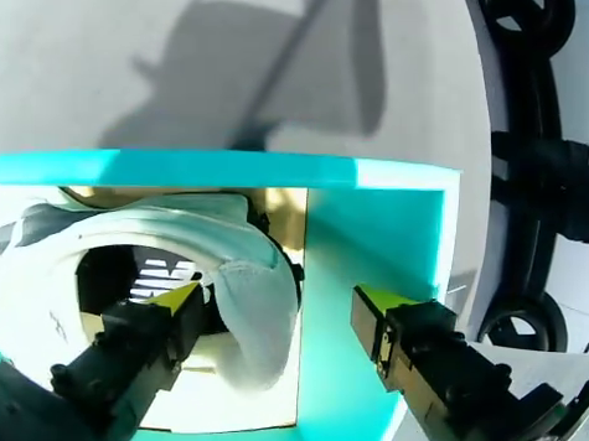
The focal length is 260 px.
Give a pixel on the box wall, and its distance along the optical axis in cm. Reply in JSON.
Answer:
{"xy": [337, 242], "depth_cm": 15.5}

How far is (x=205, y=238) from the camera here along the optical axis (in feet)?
0.310

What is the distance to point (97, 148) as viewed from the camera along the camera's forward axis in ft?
0.499

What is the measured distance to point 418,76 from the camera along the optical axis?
223 millimetres

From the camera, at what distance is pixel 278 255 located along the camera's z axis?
11.6cm

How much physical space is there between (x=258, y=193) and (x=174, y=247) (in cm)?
11.1

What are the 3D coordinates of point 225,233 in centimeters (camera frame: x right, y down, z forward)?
(-2.8, 0.6, 10.3)

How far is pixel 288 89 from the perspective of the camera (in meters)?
0.188

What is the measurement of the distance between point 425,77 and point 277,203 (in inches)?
8.28

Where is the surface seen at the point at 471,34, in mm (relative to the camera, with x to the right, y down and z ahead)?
(267, -264, 245)

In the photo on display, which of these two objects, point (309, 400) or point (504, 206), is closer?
point (309, 400)

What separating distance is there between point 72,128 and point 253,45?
16.2cm

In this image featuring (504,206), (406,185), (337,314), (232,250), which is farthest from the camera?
(504,206)

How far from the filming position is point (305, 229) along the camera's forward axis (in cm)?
21.0

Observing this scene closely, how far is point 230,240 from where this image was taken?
3.98 inches

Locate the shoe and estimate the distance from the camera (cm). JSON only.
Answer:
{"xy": [150, 232], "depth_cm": 8.8}

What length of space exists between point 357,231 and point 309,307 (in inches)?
3.75

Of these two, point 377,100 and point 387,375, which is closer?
point 387,375

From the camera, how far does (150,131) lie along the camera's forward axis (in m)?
0.164
